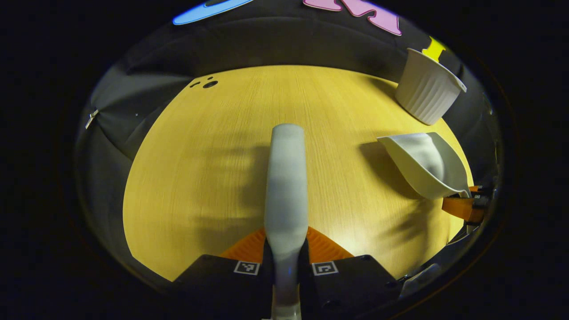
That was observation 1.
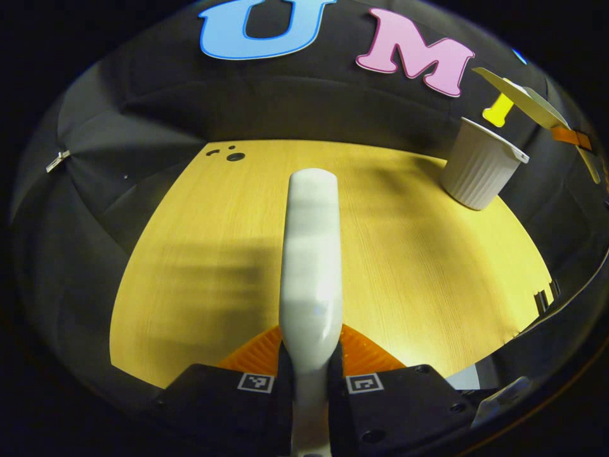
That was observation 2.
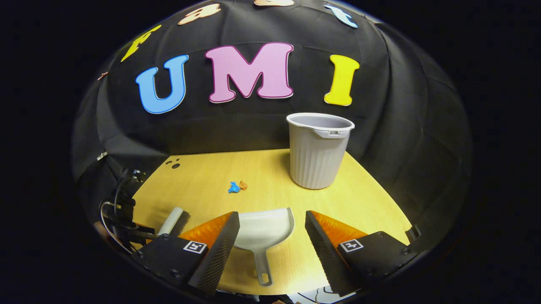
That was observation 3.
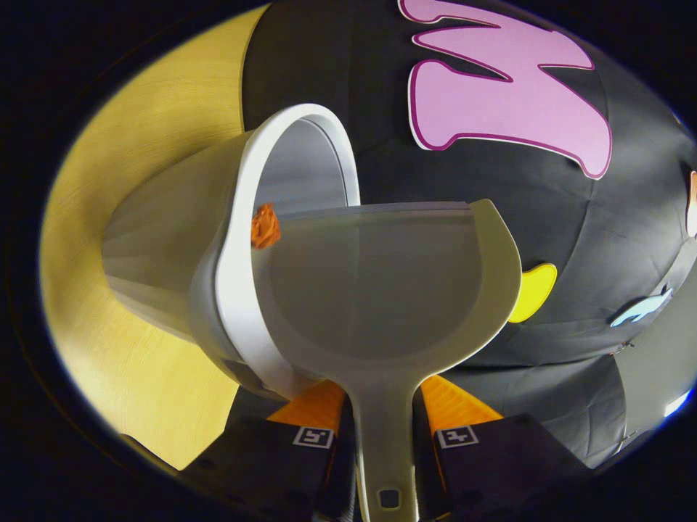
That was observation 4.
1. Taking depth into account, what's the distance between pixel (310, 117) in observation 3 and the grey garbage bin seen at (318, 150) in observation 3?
Roughly 8.1 in.
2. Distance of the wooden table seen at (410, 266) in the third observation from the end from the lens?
I'd estimate 12.9 in.
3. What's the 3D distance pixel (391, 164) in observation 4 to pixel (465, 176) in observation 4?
That's roughly 4.9 in.
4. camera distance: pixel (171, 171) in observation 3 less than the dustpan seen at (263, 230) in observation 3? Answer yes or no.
no
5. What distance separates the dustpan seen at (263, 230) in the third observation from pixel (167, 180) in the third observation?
approx 20.5 in
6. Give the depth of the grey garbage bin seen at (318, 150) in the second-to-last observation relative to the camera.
It's roughly 14.4 in from the lens.
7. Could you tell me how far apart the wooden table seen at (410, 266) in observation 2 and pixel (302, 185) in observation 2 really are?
It's about 11.4 in.
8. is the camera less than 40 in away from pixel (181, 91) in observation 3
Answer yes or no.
yes
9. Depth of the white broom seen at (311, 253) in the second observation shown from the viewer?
4.8 in.
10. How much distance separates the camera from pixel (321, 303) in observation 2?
Estimated at 4.2 in.
